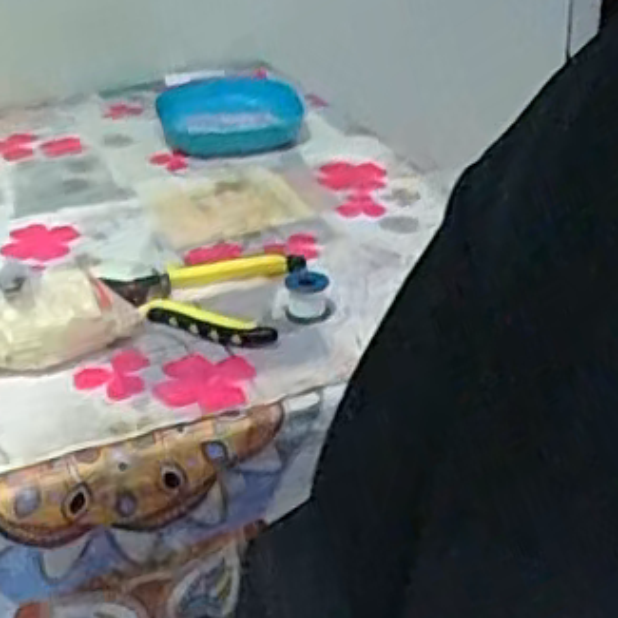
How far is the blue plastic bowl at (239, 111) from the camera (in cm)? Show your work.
Endpoints: (158, 119), (305, 111)
Physical size ≈ 14.0 cm
Size in the image = sqrt((305 - 158)^2 + (119 - 111)^2) = 147 px
Focal length ≈ 1080 px
Distance = focal length * physical size / size in the image = 1080 * 14.0 / 147 = 102.9 cm
